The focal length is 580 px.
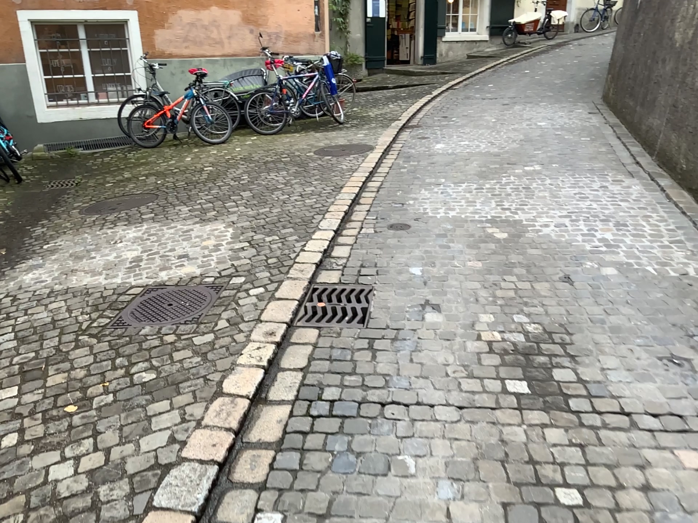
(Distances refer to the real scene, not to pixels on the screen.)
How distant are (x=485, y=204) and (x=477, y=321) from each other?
1962 millimetres

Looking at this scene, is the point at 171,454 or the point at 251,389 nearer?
the point at 171,454

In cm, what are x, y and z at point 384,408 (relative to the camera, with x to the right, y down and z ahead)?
(17, 59, 232)

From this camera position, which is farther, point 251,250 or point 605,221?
point 605,221

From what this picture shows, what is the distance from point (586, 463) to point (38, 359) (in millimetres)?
2447

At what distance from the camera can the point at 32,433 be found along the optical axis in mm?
2238

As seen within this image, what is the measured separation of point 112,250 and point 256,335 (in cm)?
198

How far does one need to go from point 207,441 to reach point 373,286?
1.54 meters

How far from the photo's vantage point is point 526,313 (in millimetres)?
2996

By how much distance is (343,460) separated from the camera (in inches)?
80.8

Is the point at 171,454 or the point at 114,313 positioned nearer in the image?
the point at 171,454

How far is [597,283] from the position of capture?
129 inches

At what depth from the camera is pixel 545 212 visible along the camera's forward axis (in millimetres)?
4441

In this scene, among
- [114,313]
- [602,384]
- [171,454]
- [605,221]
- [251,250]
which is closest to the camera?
[171,454]

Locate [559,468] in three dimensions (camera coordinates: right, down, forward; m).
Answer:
(0.73, 0.70, 1.97)

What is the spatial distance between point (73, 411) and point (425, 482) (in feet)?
4.73

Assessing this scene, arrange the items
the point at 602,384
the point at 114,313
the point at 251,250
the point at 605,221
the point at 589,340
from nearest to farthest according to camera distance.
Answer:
the point at 602,384 → the point at 589,340 → the point at 114,313 → the point at 251,250 → the point at 605,221

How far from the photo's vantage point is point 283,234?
165 inches

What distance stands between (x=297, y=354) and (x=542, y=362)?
1.11m

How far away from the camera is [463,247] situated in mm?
3869

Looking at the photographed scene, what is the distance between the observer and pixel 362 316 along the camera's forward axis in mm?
3051

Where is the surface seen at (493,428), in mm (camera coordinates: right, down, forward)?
(569, 628, 2188)

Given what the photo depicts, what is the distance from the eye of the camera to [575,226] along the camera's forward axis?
4148 mm
